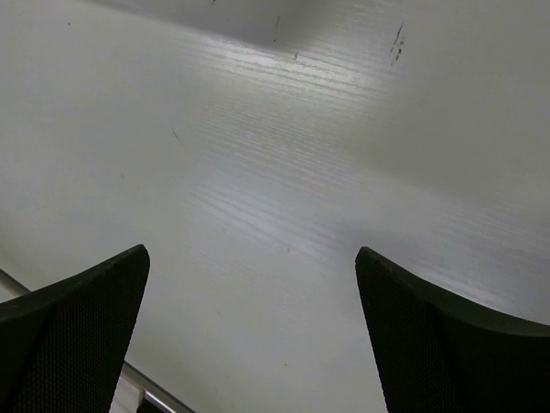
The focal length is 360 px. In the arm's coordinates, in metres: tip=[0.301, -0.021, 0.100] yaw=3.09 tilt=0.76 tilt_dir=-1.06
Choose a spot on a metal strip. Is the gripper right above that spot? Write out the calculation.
Metal strip: pixel (154, 393)
Going straight down, the gripper lands at: (322, 207)
Gap right in the picture ≈ -0.170 m
Gap up in the picture ≈ -0.214 m
Picture right, in the arm's axes = (cos(yaw), sin(yaw)) = (cos(3.09), sin(3.09)) = (-0.999, 0.052)
Picture up, in the arm's axes = (-sin(yaw), cos(yaw)) = (-0.052, -0.999)
Move = gap right · picture right + gap up · picture up = -0.170 · (-0.999, 0.052) + (-0.214) · (-0.052, -0.999) = (0.181, 0.205) m
New position = tip + move = (0.301, -0.021) + (0.181, 0.205) = (0.482, 0.184) m
Length of the move = √(0.181² + 0.205²) = 0.273 m
Lined up (within 0.02 m)? 0.273 ≥ 0.02, so no
